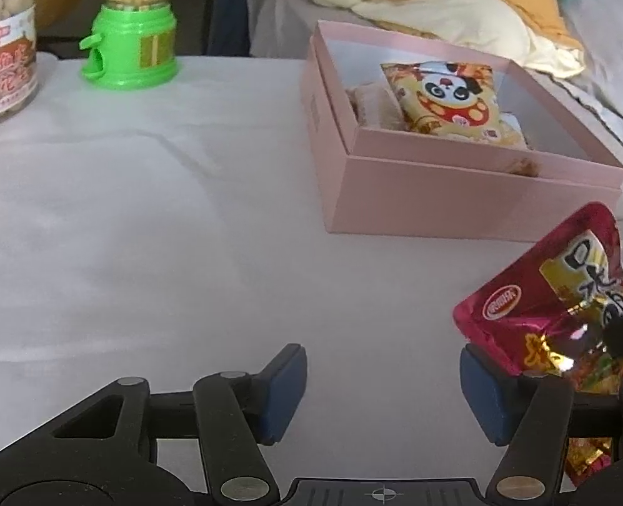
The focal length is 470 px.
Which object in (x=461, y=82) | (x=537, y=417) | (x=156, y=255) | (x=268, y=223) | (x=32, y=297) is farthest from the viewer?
(x=461, y=82)

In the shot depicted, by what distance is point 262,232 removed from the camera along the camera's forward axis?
0.829 ft

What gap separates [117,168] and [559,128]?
0.33 m

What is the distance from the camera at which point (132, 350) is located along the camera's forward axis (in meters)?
0.18

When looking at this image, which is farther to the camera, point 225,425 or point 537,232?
point 537,232

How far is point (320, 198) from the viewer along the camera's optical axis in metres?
0.28

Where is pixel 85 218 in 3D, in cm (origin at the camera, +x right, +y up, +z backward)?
(-12.5, 1.7, -23.6)

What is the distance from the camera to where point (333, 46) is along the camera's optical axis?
1.227ft

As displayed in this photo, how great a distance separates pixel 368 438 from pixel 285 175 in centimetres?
17.8

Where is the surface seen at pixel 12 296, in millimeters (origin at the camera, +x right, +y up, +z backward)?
(-143, -21, -188)

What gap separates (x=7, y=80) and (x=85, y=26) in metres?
2.08

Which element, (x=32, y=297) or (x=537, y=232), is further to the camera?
(x=537, y=232)

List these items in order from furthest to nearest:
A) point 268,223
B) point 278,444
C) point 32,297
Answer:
point 268,223, point 32,297, point 278,444

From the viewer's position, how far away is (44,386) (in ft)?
0.53

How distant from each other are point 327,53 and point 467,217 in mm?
146

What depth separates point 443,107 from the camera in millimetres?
270

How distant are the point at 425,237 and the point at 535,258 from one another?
8.6cm

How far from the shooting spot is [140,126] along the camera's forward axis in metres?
0.31

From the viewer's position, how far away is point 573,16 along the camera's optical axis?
0.92 metres

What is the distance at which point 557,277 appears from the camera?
0.615 feet

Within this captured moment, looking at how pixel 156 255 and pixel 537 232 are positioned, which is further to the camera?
pixel 537 232

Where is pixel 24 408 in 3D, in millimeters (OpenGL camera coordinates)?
(-115, -60, -151)

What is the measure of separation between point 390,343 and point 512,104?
30.4 cm
